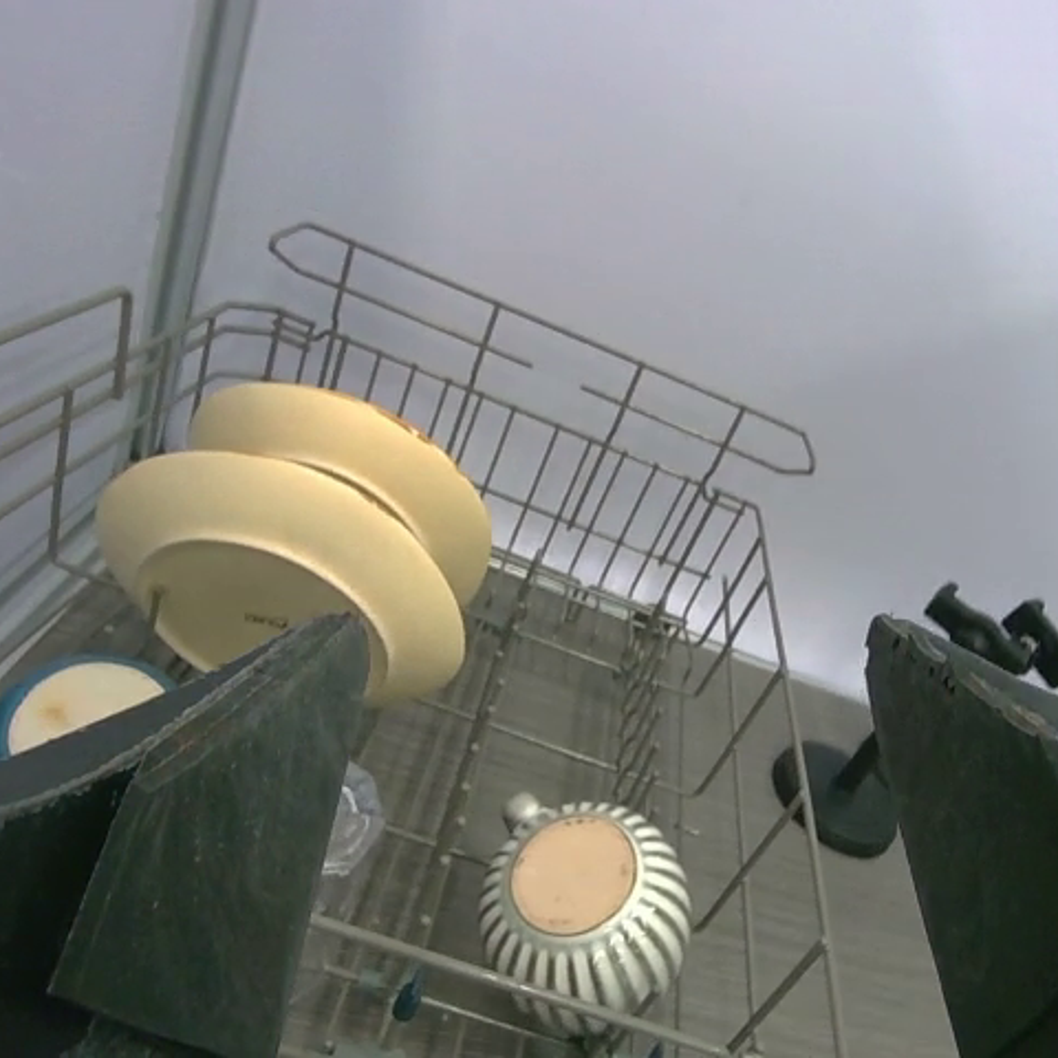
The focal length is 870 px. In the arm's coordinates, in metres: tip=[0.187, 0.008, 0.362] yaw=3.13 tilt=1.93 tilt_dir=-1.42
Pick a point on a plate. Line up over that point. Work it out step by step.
Plate: at (247, 545)
Going straight down, the gripper lands: below the picture
Offset right in the picture ≈ -0.114 m
Offset up in the picture ≈ 0.230 m
Picture right, in the arm's axes = (cos(yaw), sin(yaw)) = (cos(3.13), sin(3.13)) = (-1.000, 0.012)
Picture up, in the arm's axes = (-sin(yaw), cos(yaw)) = (-0.012, -1.000)
Move = offset right · picture right + offset up · picture up = -0.114 · (-1.000, 0.012) + 0.230 · (-0.012, -1.000) = (0.111, -0.231) m
Target = tip + move = (0.187, 0.008) + (0.111, -0.231) = (0.298, -0.223) m
Length of the move = √(0.111² + (-0.231)²) = 0.256 m
Lined up to begin with (within 0.02 m)? 0.256 ≥ 0.02, so no
